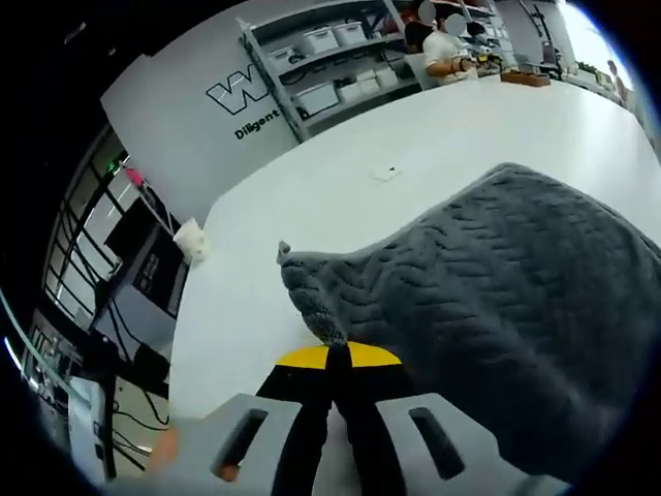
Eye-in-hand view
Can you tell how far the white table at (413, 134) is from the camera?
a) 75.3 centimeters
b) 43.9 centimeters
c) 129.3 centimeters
b
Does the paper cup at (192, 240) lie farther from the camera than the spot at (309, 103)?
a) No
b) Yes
a
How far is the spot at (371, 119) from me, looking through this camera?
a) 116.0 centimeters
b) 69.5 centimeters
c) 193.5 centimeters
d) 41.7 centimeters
b
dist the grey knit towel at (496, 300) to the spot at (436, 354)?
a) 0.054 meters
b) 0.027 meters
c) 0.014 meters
a
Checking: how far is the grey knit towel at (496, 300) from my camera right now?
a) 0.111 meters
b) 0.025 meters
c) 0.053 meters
a
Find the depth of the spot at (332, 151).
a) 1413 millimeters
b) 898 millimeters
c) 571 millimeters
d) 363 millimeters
c
